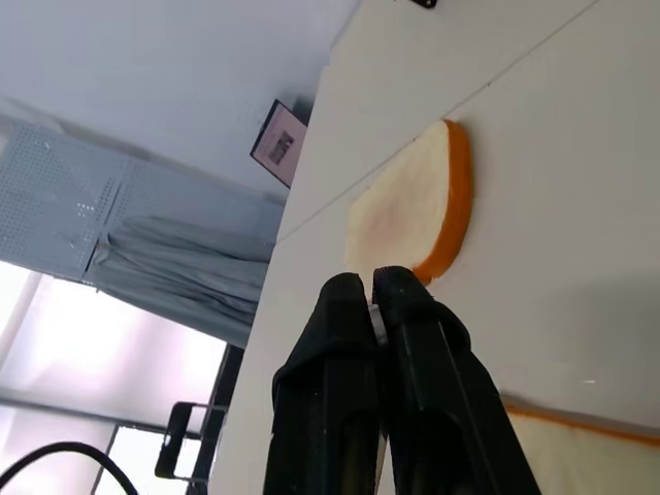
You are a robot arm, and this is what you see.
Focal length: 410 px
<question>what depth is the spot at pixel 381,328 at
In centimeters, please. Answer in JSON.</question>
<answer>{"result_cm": 7.4}</answer>
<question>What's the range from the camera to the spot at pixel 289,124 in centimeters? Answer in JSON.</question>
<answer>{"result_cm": 101.0}</answer>
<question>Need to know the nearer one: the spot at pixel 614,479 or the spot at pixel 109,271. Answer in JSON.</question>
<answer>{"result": "spot at pixel 614,479"}</answer>
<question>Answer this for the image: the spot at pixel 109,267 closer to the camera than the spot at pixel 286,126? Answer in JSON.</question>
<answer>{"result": false}</answer>
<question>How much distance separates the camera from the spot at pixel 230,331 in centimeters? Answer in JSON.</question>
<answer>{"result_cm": 121.0}</answer>
